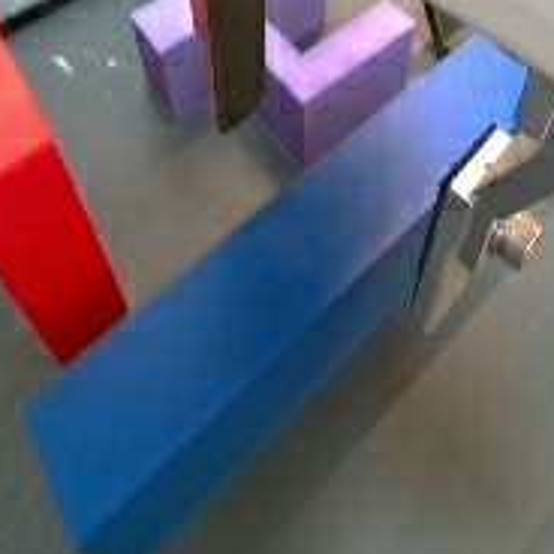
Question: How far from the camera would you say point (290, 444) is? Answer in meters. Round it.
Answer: Around 0.16 meters.

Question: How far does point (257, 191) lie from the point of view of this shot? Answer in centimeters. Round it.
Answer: Around 21 centimeters.

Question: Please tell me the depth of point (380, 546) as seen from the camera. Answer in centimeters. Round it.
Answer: Around 14 centimeters.

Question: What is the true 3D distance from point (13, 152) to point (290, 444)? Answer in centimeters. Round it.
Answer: Around 11 centimeters.

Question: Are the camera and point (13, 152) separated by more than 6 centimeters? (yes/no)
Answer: Yes.

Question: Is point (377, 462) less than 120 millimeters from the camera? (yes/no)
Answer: No.

